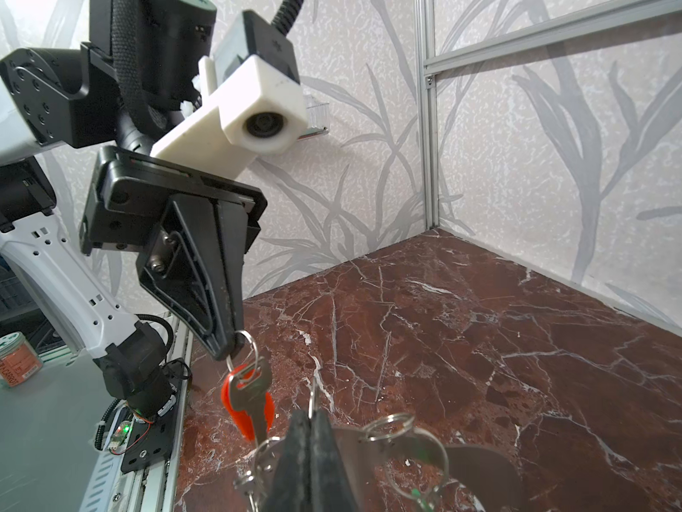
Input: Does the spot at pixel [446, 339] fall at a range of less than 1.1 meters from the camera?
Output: Yes
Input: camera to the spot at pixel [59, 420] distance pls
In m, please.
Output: Roughly 0.468 meters
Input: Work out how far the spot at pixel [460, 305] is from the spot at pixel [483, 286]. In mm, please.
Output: Roughly 78 millimeters
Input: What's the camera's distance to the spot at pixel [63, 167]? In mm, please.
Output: Roughly 547 millimeters
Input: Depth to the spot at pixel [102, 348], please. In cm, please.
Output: Roughly 36.1 centimeters
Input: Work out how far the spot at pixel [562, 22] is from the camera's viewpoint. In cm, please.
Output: Roughly 46.9 centimeters
